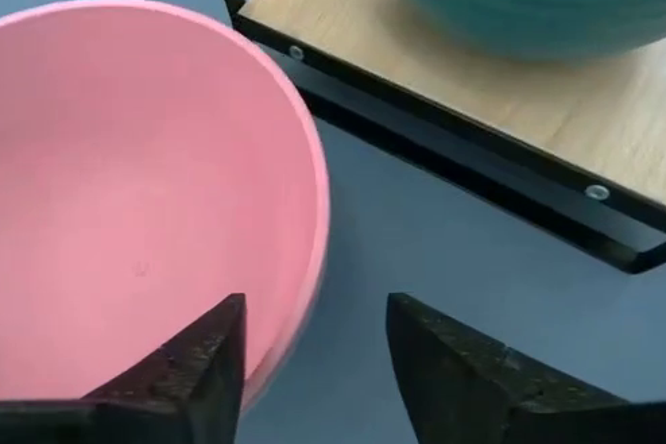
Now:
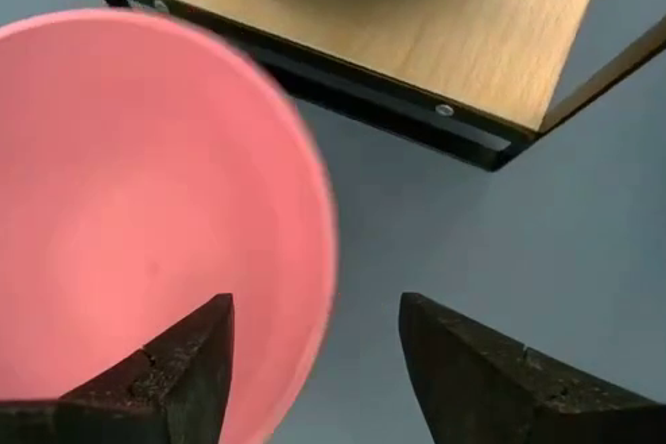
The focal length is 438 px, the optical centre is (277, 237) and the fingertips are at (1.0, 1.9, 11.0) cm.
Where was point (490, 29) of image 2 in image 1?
[656, 114]
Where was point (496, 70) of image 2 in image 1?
[664, 157]
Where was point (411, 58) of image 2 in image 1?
[564, 133]
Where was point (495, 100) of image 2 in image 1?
[662, 188]
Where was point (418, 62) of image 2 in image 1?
[572, 138]
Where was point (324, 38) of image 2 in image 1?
[469, 101]
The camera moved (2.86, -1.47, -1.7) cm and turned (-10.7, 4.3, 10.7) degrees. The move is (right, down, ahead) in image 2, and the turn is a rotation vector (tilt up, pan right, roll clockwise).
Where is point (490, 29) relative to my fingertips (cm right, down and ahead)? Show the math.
Same point in image 1: (656, 114)
Lens distortion: small
With the camera's turn undone = (656, 114) rotated by (10.7, -4.3, -10.7) degrees = (594, -39)
Shift in x = 594 - 490 = 104 px
Pixels from centre = 594 - 277 = 317 px
Depth = (focal length * move right - pixels from centre * move ahead) / shift = (438 * 2.86 - 317 * (-1.7)) / 104 = (1252.68 - (-538.9)) / 104 = 1791.58 / 104 = 17.2 cm
Right of the camera = (x - centre x) * depth / focal length = (490 - 277) * 17.2 / 438 = 8.4 cm
Down from the camera = (y - centre y) * depth / focal length = (29 - 237) * 17.2 / 438 = -8.2 cm
Offset = (right, down, depth) - fingertips = (8.4, -8.2, 17.2) - (1.0, 1.9, 11.0) = (7.4, -10.1, 6.2) cm
Between the fingers? no
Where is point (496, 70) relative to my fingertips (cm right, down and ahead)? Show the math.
Same point in image 1: (664, 157)
Lens distortion: small
With the camera's turn undone = (664, 157) rotated by (10.7, -4.3, -10.7) degrees = (604, 7)
Shift in x = 604 - 496 = 108 px
Pixels from centre = 604 - 277 = 327 px
Depth = (focal length * move right - pixels from centre * move ahead) / shift = (438 * 2.86 - 327 * (-1.7)) / 108 = (1252.68 - (-555.9)) / 108 = 1808.58 / 108 = 16.7 cm
Right of the camera = (x - centre x) * depth / focal length = (496 - 277) * 16.7 / 438 = 8.3 cm
Down from the camera = (y - centre y) * depth / focal length = (70 - 237) * 16.7 / 438 = -6.4 cm
Offset = (right, down, depth) - fingertips = (8.3, -6.4, 16.7) - (1.0, 1.9, 11.0) = (7.3, -8.3, 5.7) cm
Between the fingers? no
